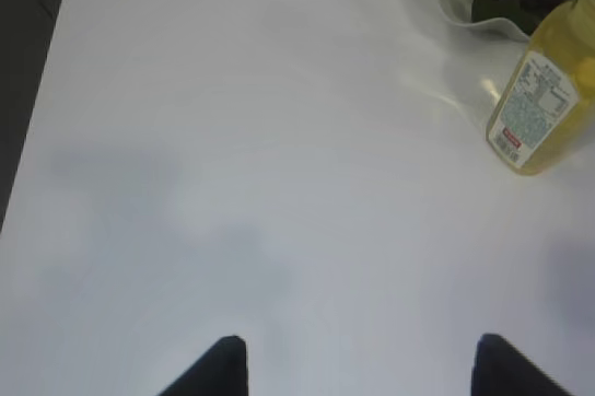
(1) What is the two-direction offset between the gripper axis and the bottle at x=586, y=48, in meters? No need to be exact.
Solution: 0.12 right and 0.06 up
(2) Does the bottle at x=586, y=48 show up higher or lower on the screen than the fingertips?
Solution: higher
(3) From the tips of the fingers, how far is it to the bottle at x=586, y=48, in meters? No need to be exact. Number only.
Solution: 0.25
